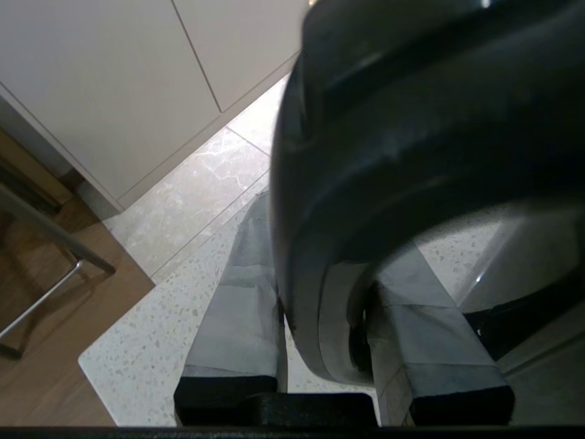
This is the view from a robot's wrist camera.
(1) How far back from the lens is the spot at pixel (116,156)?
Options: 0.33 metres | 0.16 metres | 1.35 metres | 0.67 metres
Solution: 1.35 metres
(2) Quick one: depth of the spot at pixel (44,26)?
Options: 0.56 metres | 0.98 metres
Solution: 0.98 metres
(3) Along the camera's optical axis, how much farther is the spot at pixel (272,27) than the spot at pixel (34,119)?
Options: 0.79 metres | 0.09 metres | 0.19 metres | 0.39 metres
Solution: 0.39 metres
